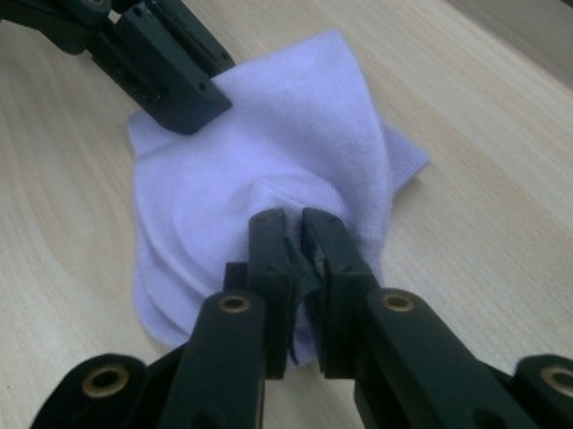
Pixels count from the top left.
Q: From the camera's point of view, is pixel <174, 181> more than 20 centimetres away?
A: no
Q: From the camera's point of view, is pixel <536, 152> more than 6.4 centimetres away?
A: yes
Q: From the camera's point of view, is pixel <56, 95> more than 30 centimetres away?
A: no
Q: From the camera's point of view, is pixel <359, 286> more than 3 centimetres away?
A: yes
